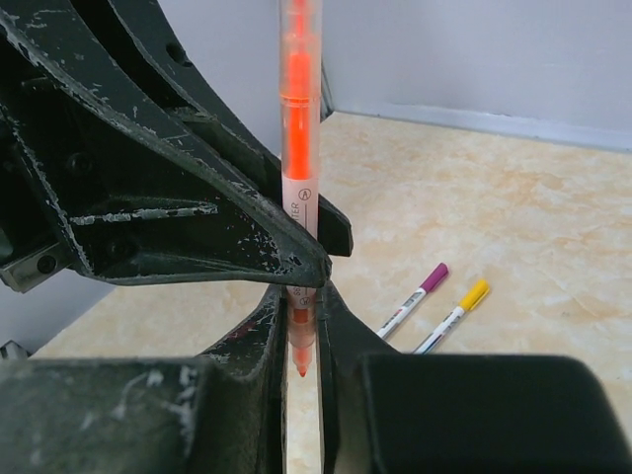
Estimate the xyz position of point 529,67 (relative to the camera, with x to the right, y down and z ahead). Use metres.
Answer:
(0.301, -0.243, 0.539)

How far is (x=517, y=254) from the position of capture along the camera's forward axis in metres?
0.426

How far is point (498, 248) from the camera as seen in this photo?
0.440 metres

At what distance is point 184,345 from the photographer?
48.4 cm

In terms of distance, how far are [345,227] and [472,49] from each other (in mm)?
588

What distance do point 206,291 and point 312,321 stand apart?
1.461 feet

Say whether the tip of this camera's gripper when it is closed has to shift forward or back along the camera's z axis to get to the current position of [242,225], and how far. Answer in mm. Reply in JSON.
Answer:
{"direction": "back", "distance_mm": 41}

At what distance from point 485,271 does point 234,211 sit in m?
0.382

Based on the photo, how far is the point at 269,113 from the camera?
2.604ft

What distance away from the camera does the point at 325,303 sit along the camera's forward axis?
12.3 cm

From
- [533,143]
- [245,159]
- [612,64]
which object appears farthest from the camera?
[533,143]

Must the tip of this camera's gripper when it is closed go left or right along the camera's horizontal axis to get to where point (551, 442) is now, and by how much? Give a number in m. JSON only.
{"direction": "right", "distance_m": 0.022}

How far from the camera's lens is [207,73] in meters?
0.684

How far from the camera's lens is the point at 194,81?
12.0cm

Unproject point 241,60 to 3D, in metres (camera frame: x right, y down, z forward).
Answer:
(-0.139, -0.335, 0.718)

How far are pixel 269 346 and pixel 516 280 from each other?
15.15 inches

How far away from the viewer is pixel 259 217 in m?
0.103

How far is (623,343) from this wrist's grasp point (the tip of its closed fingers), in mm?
330

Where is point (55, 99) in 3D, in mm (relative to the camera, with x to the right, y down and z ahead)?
(-71, -38, 104)

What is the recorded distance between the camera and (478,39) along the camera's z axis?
562mm

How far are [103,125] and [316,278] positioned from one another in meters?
0.073

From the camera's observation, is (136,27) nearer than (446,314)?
Yes

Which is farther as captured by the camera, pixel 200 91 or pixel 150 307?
pixel 150 307

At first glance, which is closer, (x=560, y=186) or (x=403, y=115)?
(x=560, y=186)

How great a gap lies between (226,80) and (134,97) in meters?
0.673

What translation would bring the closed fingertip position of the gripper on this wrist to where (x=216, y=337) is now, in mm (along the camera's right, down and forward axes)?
(-119, 100, 327)

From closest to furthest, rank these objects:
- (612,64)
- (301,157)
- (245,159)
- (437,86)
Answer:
1. (301,157)
2. (245,159)
3. (612,64)
4. (437,86)
